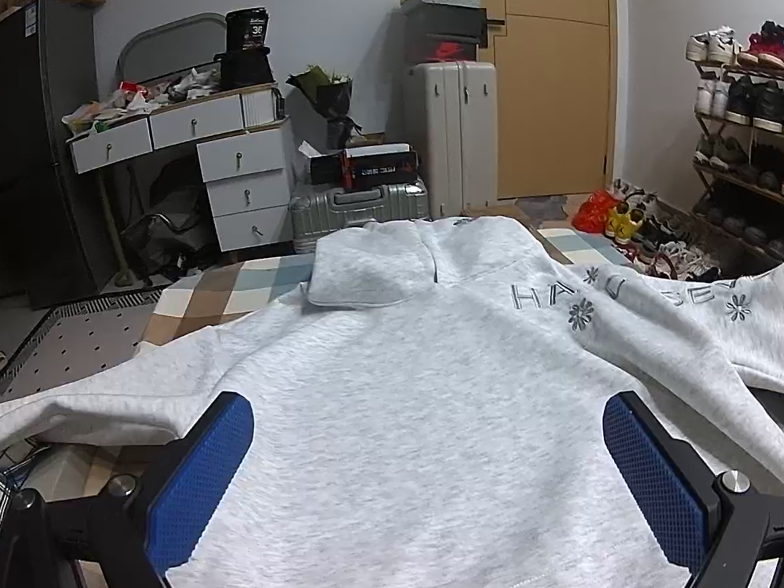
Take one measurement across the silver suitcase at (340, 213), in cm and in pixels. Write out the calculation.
Real span ≈ 43.4 cm
Edges: (292, 219), (429, 204)
Span in the image = √((429 − 292)² + (219 − 204)²) = 138 px
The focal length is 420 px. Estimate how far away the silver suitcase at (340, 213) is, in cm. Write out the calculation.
Distance from the camera = focal length × real span ÷ span in the image = 420 × 43.4 ÷ 138 = 132.1 cm
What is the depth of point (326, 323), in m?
0.421
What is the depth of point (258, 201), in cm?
141.7
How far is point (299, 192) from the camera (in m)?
1.310
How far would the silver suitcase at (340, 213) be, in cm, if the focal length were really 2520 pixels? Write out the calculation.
Distance from the camera = focal length × real span ÷ span in the image = 2520 × 43.4 ÷ 138 = 792.5 cm
